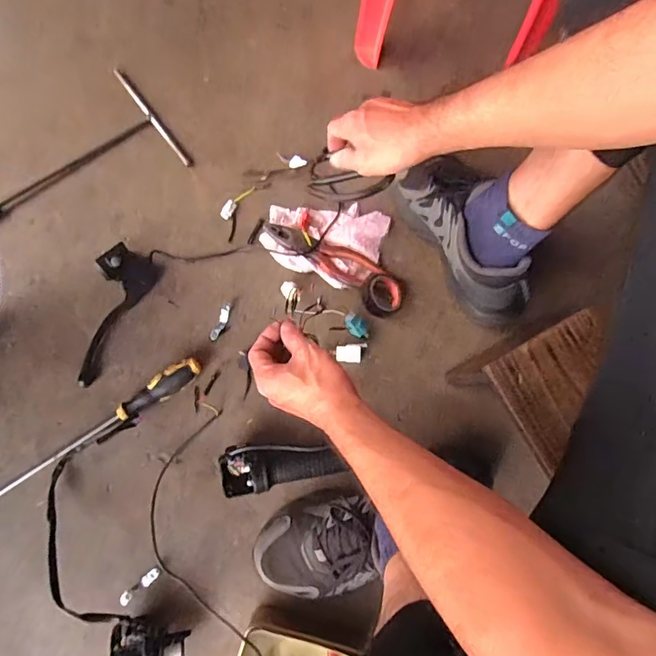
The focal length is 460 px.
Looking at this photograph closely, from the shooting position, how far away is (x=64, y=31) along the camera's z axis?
729 millimetres

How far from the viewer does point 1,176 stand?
2.193 ft

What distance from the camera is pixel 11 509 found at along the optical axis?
1.832ft

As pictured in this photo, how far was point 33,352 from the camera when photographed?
1.980 ft

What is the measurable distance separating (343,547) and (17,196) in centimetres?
63.4

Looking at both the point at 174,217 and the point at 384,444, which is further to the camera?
the point at 174,217

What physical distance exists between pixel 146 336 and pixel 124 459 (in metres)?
0.157

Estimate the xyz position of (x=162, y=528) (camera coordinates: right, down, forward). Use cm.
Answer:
(-19.5, 23.7, 54.6)

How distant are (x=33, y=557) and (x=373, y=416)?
1.540ft

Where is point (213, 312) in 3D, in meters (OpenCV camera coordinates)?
(-0.154, -0.022, 0.622)

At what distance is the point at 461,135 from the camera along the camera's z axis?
39.6 cm

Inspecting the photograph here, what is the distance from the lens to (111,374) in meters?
0.598

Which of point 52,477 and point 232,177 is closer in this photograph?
point 52,477

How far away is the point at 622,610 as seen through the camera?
0.225m

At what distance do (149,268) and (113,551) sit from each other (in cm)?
35.4

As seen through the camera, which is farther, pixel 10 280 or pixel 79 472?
pixel 10 280

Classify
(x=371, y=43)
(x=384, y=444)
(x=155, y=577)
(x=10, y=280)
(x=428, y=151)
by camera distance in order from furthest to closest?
(x=371, y=43)
(x=10, y=280)
(x=155, y=577)
(x=428, y=151)
(x=384, y=444)

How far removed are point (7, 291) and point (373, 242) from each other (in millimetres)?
506

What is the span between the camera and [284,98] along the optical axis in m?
0.695

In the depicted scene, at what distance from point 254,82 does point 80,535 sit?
65.7cm

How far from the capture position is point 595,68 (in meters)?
0.293

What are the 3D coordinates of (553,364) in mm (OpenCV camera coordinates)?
(252, 41, 517)

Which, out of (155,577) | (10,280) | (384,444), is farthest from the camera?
(10,280)
